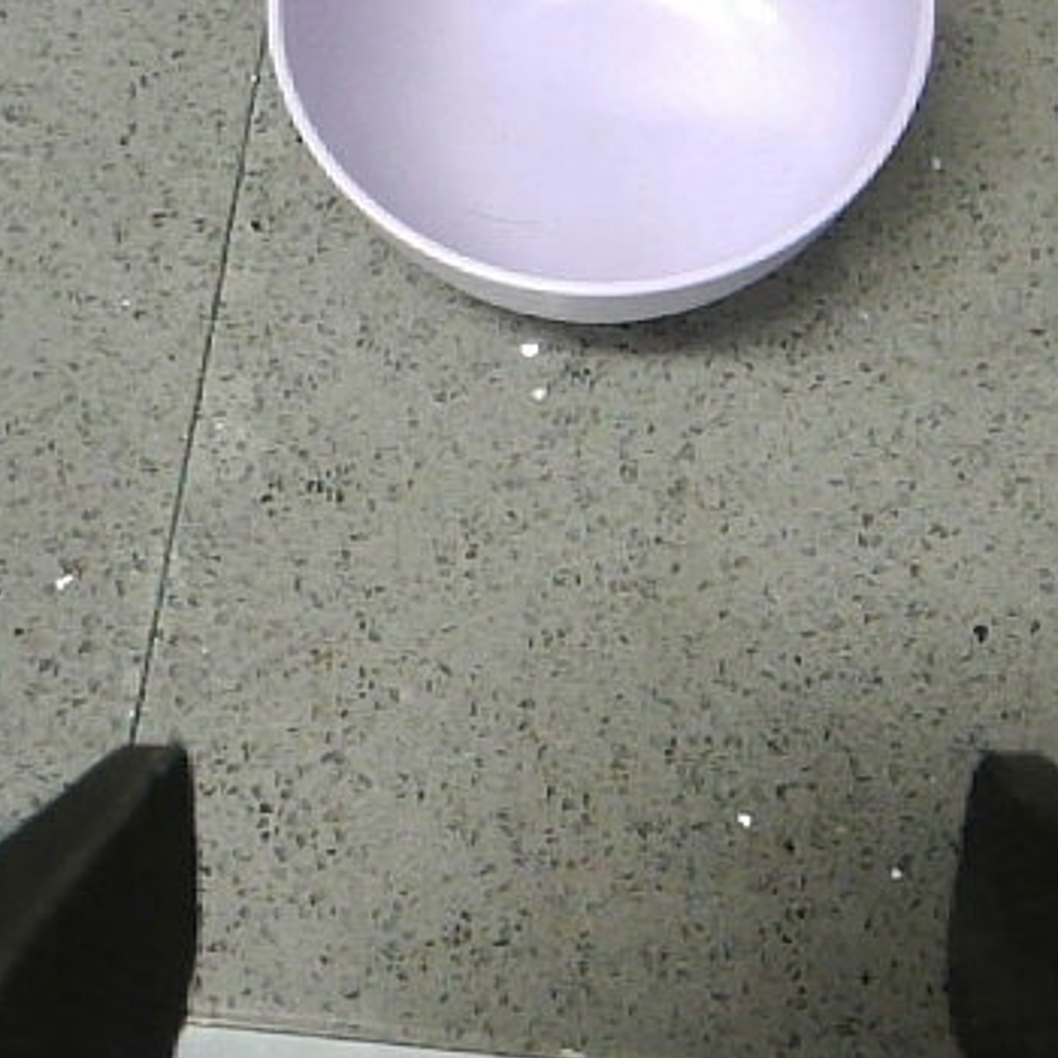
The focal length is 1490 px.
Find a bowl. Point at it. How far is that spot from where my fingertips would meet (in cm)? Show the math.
Where the fingertips would meet: pixel (588, 859), depth ~ 12.0 cm
Bowl: pixel (600, 49), depth ~ 35.0 cm
Ahead = object depth - fingertip depth = 35.0 - 12.0 = 23.0 cm
Right of the fingertips ~ 0.3 cm
Down from the fingertips ~ -13.2 cm
Total distance = sqrt(ahead**2 + right**2 + down**2) = sqrt(23.0**2 + 0.3**2 + (-13.2)**2) = 26.5 cm
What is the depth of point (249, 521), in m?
0.33
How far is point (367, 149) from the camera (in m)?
0.31
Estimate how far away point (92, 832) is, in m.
0.10
